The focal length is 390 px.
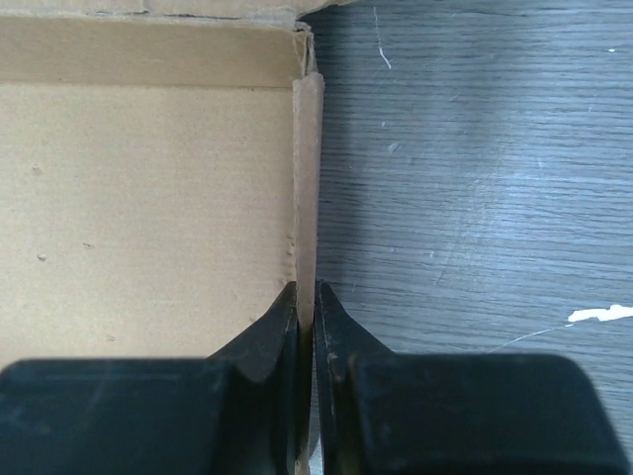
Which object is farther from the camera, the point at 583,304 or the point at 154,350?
the point at 154,350

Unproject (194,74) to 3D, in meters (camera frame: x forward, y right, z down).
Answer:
(0.145, -0.044, -0.063)

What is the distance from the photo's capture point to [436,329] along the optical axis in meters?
0.164

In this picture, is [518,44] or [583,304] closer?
[518,44]

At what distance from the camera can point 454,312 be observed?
161 mm

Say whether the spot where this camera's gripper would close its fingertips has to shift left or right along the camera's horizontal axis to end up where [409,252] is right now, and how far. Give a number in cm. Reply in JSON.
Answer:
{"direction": "right", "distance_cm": 4.2}

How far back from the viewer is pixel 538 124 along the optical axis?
134 mm

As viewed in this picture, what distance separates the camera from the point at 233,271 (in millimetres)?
178

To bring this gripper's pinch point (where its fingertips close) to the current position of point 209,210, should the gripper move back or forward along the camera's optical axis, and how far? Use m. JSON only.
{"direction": "forward", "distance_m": 0.021}

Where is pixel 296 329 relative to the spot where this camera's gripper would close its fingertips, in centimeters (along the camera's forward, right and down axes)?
(-4.1, -0.2, 0.6)

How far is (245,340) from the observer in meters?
0.089

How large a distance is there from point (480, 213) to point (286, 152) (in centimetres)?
7.9

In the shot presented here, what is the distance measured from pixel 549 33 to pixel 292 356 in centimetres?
13.0

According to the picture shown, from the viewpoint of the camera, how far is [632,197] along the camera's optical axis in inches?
5.40

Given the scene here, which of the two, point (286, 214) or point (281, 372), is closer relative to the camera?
point (281, 372)

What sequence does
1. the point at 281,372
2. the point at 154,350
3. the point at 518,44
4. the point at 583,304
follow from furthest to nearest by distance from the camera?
the point at 154,350 → the point at 583,304 → the point at 518,44 → the point at 281,372

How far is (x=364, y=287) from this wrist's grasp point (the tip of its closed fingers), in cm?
2.8

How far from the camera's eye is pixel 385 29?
0.433ft

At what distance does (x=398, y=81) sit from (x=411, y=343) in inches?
4.19

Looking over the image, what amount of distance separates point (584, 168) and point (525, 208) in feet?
0.075

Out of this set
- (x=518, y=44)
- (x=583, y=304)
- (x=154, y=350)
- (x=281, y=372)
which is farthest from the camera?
(x=154, y=350)

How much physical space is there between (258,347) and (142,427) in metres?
0.054

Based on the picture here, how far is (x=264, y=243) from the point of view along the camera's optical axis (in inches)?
6.77

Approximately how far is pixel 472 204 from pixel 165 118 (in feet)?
0.416

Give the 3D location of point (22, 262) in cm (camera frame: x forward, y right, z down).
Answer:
(18.7, -14.1, 1.0)

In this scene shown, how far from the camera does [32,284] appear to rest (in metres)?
0.191

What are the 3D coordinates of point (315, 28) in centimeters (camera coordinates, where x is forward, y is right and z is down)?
(13.5, 0.1, -7.5)
